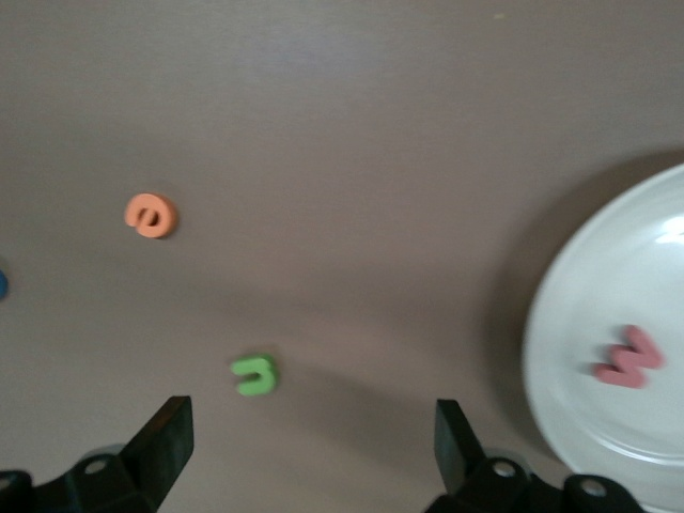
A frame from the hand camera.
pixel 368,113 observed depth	0.22 metres.
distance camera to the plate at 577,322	0.23 metres.
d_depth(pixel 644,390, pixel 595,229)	0.03 metres.
